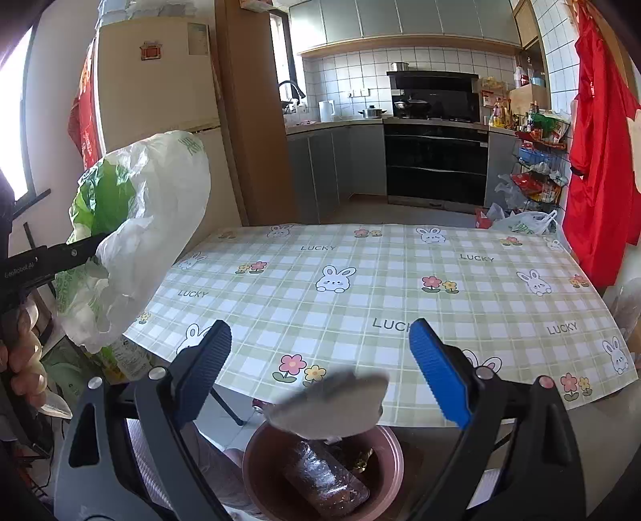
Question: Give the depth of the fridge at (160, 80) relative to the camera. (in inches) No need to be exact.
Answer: It's 21 in away.

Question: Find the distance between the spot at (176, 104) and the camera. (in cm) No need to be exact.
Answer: About 62 cm.

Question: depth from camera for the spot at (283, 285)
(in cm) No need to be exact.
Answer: Roughly 54 cm from the viewpoint.

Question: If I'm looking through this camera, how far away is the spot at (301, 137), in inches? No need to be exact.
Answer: About 55 in.

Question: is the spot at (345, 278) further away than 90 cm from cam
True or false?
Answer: False

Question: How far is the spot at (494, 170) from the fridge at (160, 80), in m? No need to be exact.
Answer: approx 2.24 m

